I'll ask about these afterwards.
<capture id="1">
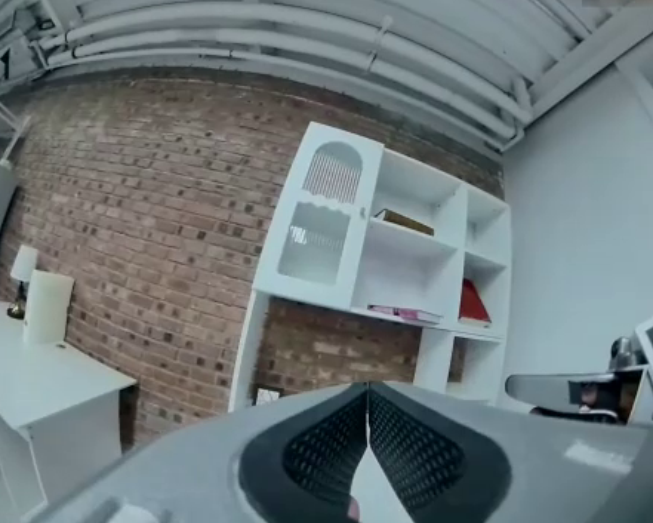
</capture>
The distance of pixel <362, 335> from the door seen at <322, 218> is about 22in.
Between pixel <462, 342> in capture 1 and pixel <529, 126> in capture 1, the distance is 63in.
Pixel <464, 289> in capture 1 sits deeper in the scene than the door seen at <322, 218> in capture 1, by 7in.
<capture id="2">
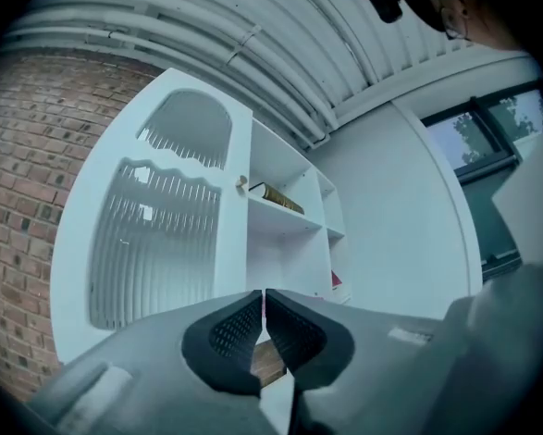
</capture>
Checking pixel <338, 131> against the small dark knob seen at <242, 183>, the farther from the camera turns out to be pixel <338, 131>.
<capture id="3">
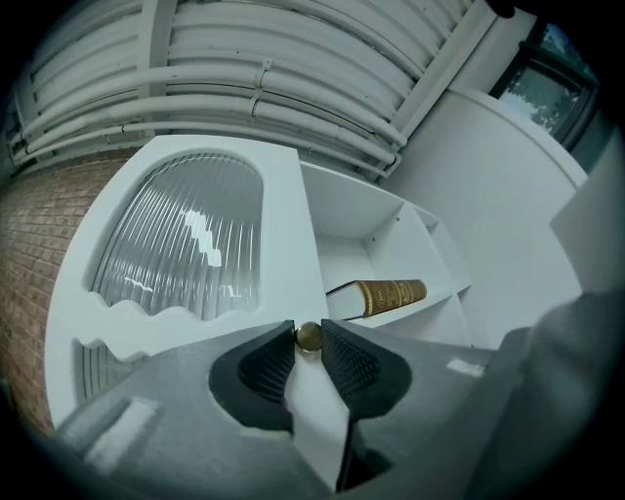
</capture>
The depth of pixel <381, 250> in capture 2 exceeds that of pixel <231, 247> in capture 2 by 24in.
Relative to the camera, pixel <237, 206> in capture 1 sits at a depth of 41in.
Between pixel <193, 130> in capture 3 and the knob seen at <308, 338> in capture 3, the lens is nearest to the knob seen at <308, 338> in capture 3.
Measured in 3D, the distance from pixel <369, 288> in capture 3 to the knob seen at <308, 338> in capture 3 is 4in.
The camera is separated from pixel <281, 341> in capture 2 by 3in.
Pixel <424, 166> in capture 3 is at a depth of 35in.
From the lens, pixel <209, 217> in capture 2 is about 9in away.
